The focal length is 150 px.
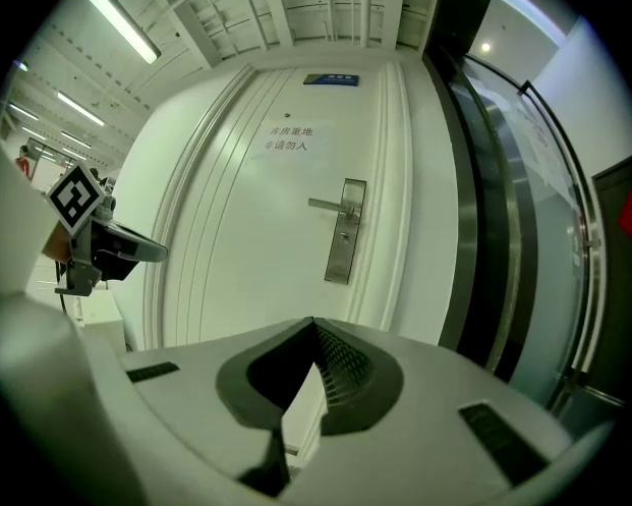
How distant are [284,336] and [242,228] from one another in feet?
1.71

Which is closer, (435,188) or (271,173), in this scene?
(435,188)

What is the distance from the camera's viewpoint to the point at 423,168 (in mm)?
409

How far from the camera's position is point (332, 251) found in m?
0.46

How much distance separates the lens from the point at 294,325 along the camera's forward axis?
0.312ft

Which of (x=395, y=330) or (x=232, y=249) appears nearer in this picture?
(x=395, y=330)

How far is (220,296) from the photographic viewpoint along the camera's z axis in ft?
1.67

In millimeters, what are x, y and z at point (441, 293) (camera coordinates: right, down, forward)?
(371, 124, 379)

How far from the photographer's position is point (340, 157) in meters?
0.50

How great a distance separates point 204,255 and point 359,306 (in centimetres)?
59.9

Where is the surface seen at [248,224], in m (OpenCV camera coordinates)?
(-0.241, -0.101, 0.519)

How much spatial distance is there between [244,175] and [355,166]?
16.99 inches

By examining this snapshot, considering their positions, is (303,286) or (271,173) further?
(271,173)

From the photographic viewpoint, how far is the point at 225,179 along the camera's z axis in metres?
0.56

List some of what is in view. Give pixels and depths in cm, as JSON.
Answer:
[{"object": "lock plate", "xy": [345, 233], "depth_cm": 46.0}]

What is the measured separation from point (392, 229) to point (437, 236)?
151mm

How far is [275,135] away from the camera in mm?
547

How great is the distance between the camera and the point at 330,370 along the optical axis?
0.09 metres
